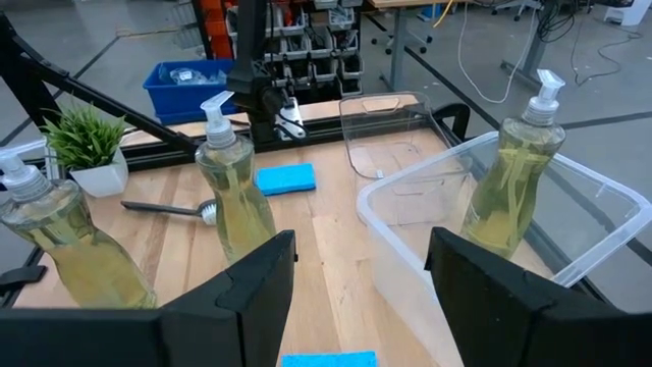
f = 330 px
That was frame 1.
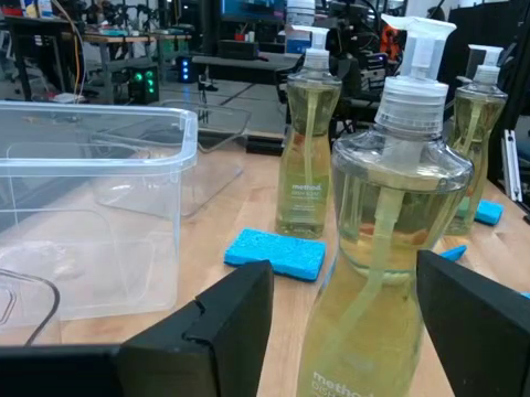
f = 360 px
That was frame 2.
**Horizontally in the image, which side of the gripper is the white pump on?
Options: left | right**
right

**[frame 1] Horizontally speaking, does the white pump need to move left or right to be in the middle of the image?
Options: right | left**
right

